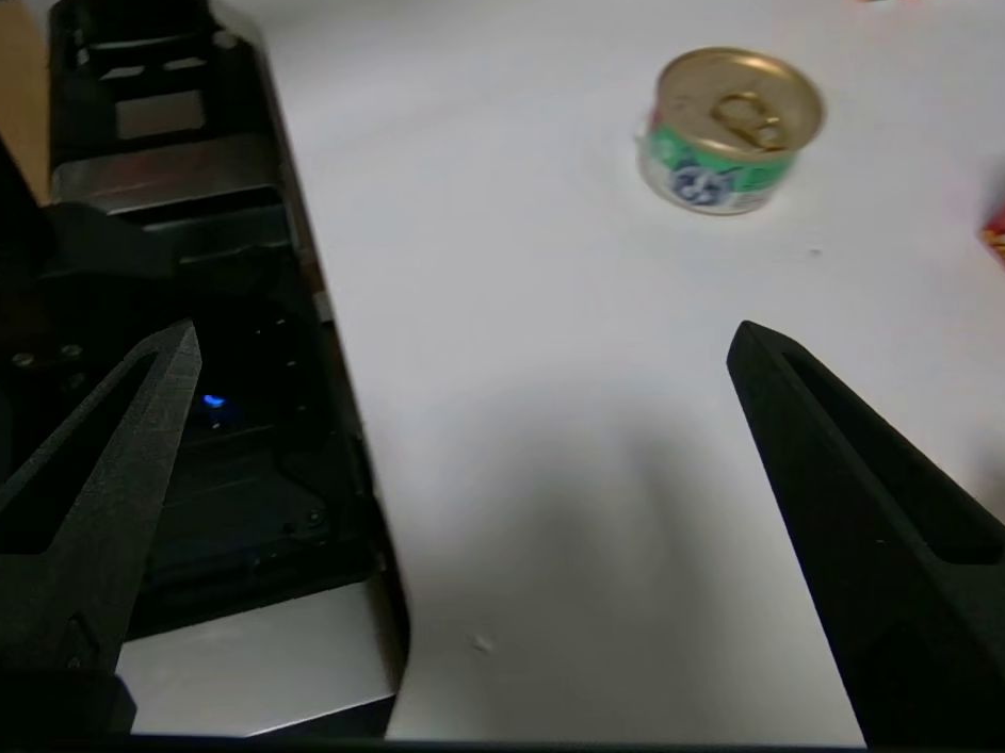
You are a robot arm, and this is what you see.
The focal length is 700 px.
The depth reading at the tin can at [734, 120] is 27.3 centimetres.
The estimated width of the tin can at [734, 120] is 5.7 centimetres.
